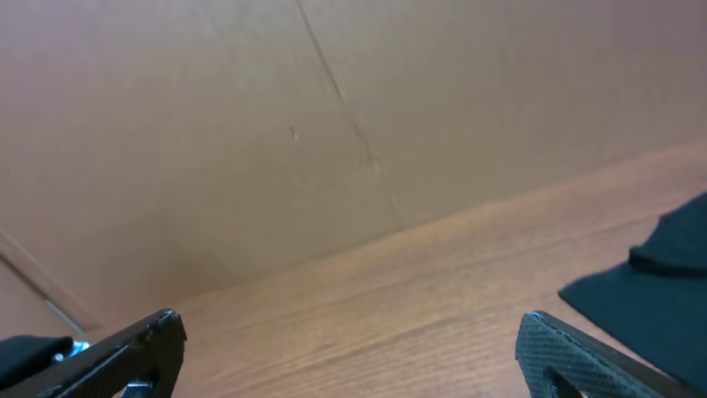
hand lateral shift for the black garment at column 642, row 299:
0.260 meters to the right
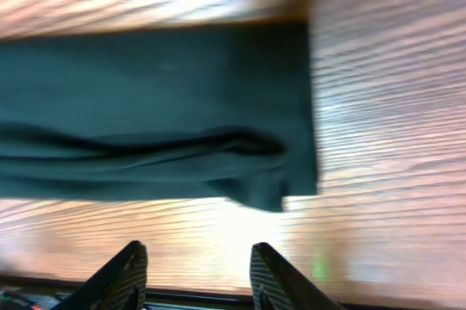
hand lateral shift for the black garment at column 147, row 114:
0.033 meters to the left
